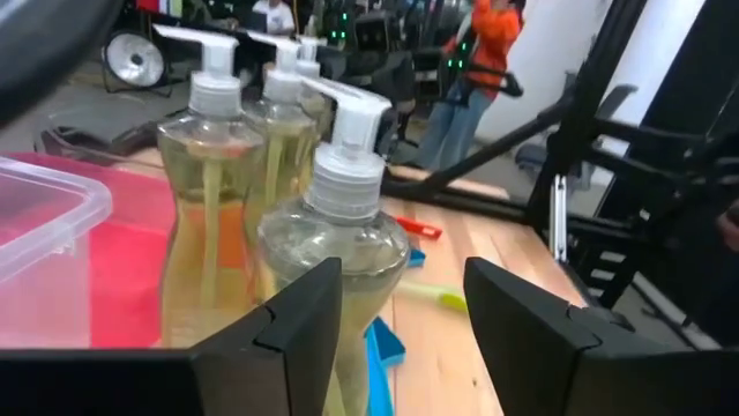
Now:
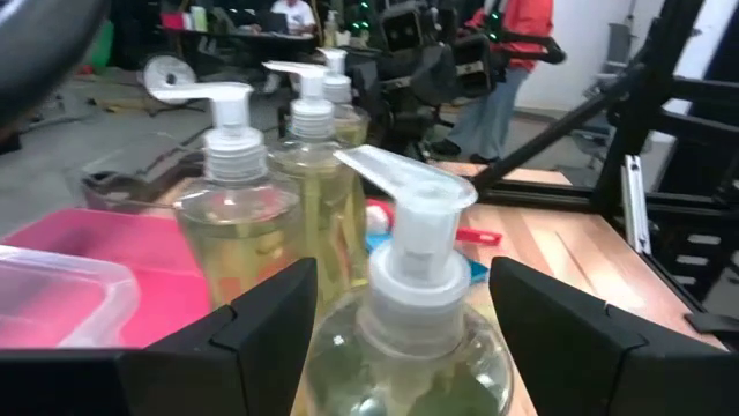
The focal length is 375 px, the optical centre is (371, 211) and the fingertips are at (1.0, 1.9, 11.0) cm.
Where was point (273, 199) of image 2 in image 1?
[243, 135]
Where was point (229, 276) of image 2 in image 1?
[195, 208]
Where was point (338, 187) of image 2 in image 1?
[298, 150]
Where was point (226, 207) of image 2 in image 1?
[204, 134]
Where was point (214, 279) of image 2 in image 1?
[181, 210]
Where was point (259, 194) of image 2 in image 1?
[232, 128]
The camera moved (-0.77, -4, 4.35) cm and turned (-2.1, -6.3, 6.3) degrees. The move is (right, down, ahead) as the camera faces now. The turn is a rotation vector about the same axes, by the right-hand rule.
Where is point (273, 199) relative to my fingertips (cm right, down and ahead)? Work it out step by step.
In image 1: (243, 135)
Lens distortion: small
With the camera's turn undone = (243, 135) rotated by (2.1, 6.3, -6.3) degrees = (279, 135)
Disparity in y = 135 - 199 = -64 px
Pixels from centre = 135 - 211 = -76 px
Depth = (focal length * move down - pixels from centre * move ahead) / disparity = (375 * (-4) - (-76) * 4.35) / (-64) = (-1500 - (-330.6)) / (-64) = -1169.4 / (-64) = 18.3 cm
Right of the camera = (x - centre x) * depth / focal length = (273 - 371) * 18.3 / 375 = -4.8 cm
Down from the camera = (y - centre y) * depth / focal length = (199 - 211) * 18.3 / 375 = -0.6 cm
Offset = (right, down, depth) - fingertips = (-4.8, -0.6, 18.3) - (1.0, 1.9, 11.0) = (-5.8, -2.5, 7.3) cm
Would the fingertips close on that exact spot? no
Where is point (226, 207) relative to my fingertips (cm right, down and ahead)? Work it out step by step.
In image 1: (204, 134)
Lens distortion: small
With the camera's turn undone = (204, 134) rotated by (2.1, 6.3, -6.3) degrees = (242, 139)
Disparity in y = 139 - 207 = -68 px
Pixels from centre = 139 - 211 = -72 px
Depth = (focal length * move down - pixels from centre * move ahead) / disparity = (375 * (-4) - (-72) * 4.35) / (-68) = (-1500 - (-313.2)) / (-68) = -1186.8 / (-68) = 17.5 cm
Right of the camera = (x - centre x) * depth / focal length = (226 - 371) * 17.5 / 375 = -6.8 cm
Down from the camera = (y - centre y) * depth / focal length = (207 - 211) * 17.5 / 375 = -0.2 cm
Offset = (right, down, depth) - fingertips = (-6.8, -0.2, 17.5) - (1.0, 1.9, 11.0) = (-7.8, -2.1, 6.5) cm
Would the fingertips close on that exact spot? no
